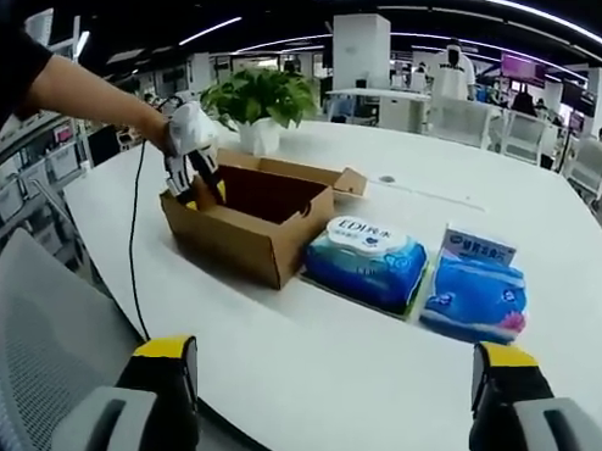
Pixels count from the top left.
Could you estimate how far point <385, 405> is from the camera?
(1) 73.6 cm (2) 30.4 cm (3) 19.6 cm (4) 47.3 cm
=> 3
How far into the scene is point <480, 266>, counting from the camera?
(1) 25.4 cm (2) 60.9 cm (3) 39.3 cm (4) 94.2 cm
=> 1
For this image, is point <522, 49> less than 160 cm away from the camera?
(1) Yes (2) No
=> 2
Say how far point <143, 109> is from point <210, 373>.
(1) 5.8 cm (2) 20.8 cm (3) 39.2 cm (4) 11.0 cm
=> 3
